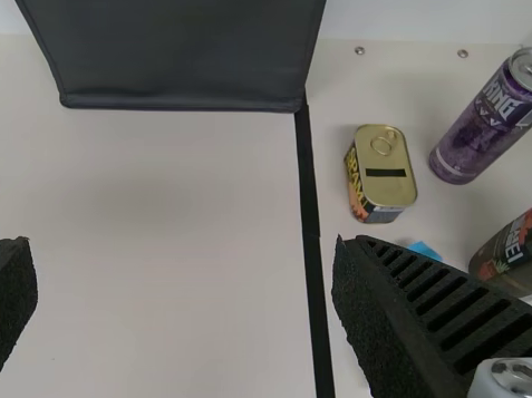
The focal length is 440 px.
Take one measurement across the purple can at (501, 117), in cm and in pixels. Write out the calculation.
True size ~ 5.7 cm
Endpoints: (478, 93), (519, 137)
Size in pixels = sqrt((519 - 478)**2 + (137 - 93)**2) = 60 px
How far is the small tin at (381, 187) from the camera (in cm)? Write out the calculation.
True size ~ 10.9 cm
Endpoints: (374, 125), (386, 222)
Size in pixels = sqrt((386 - 374)**2 + (222 - 125)**2) = 98 px
Distance = focal length * true size / size in pixels = 440 * 10.9 / 98 = 48.9 cm
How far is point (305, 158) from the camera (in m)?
0.52
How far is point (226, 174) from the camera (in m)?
0.51
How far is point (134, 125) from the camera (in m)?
0.53
